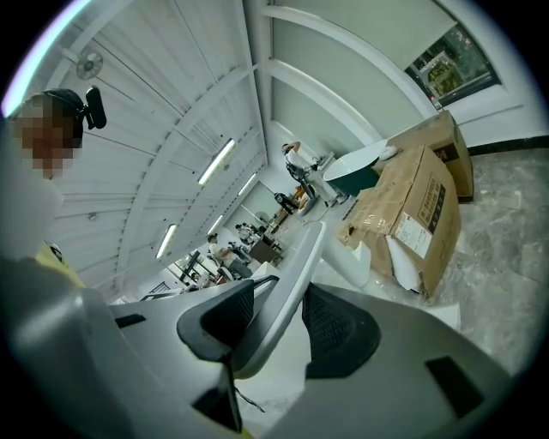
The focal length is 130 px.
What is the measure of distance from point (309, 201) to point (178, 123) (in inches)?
140.04

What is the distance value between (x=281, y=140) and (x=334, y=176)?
87.71 inches

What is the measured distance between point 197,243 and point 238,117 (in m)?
4.95

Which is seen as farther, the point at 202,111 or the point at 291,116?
the point at 291,116

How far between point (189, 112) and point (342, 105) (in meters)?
2.15

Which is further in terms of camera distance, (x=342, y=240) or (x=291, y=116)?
(x=291, y=116)

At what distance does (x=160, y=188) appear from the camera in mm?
1941

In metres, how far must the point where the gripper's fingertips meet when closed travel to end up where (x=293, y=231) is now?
3.79

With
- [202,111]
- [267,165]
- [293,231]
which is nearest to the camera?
[202,111]

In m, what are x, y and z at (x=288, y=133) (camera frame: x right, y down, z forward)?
(0.336, -2.174, 2.943)

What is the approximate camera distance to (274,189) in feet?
18.56

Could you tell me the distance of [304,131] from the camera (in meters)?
2.52

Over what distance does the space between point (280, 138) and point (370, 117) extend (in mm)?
2540

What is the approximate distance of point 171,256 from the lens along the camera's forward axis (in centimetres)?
377.2

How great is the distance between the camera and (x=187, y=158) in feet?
6.77

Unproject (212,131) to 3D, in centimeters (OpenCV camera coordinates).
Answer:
(-122.6, -169.5, 209.7)

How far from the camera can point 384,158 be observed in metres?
0.87

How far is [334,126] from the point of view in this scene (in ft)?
5.92

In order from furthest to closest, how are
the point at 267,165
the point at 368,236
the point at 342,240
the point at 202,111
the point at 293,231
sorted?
the point at 267,165, the point at 293,231, the point at 202,111, the point at 342,240, the point at 368,236

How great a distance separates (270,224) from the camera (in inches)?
234.01

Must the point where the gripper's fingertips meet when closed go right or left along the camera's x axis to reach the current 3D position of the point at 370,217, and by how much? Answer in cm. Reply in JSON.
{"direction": "right", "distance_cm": 42.8}

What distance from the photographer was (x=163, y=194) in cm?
210.6

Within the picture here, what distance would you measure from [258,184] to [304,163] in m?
3.57

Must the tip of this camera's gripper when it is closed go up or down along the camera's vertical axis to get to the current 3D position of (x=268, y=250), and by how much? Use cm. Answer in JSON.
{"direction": "down", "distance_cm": 70.2}

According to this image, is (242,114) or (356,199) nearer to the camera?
(356,199)

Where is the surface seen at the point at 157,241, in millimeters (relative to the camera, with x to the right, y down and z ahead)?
(-3219, 619, 2790)

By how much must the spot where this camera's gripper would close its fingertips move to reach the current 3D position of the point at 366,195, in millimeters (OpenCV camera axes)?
(799, -251, 877)
